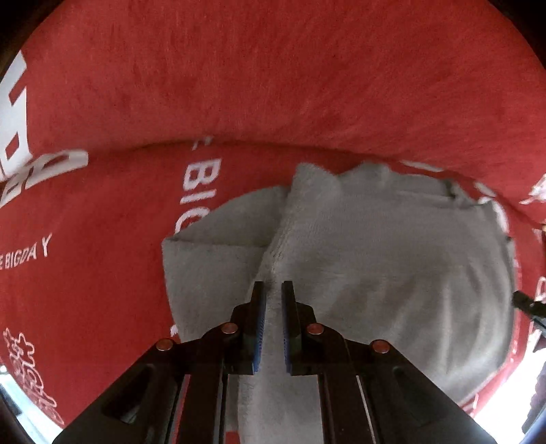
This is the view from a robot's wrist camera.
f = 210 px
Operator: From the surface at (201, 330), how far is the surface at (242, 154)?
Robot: roughly 0.169 m
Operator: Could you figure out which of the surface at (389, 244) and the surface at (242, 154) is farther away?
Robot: the surface at (242, 154)
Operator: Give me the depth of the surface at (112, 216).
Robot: roughly 0.185 m
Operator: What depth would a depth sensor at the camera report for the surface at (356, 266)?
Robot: roughly 0.150 m
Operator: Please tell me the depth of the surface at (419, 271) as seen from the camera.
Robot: roughly 0.151 m
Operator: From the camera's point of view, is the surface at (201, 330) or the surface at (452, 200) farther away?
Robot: the surface at (452, 200)
